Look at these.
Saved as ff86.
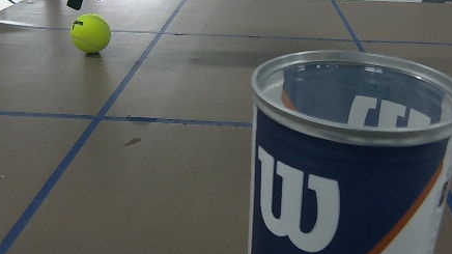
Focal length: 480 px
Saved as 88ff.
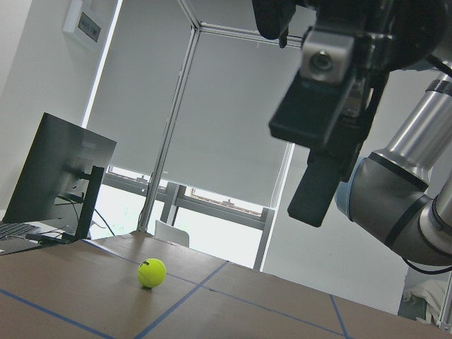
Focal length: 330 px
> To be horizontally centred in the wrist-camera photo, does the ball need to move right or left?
right
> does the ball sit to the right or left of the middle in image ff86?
left
